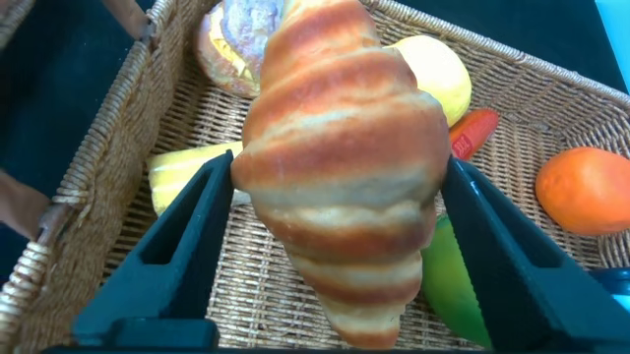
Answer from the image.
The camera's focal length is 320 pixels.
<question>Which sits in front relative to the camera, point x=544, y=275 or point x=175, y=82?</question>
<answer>point x=544, y=275</answer>
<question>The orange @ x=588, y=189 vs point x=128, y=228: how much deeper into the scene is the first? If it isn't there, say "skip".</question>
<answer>5.4 cm</answer>
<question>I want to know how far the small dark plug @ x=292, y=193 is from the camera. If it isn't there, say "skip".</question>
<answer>skip</answer>
